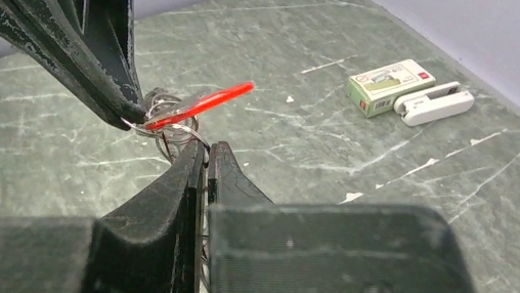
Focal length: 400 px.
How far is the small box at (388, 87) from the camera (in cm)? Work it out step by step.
Real size ≈ 11.9 cm
Edges: (351, 99), (431, 75)
Size in the image = √((431 − 351)² + (99 − 75)²) = 84 px
Distance from the camera = focal length × real size ÷ size in the image = 400 × 11.9 ÷ 84 = 56.7 cm
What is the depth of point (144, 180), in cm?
51.3
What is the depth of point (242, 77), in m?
0.646
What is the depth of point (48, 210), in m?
0.491
